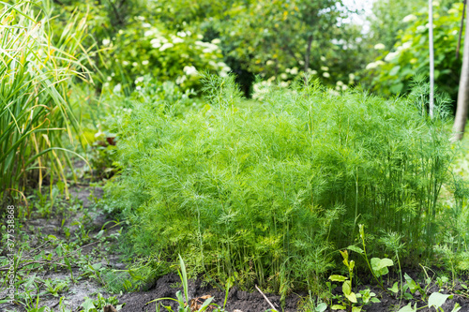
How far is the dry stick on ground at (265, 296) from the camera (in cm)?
162.1
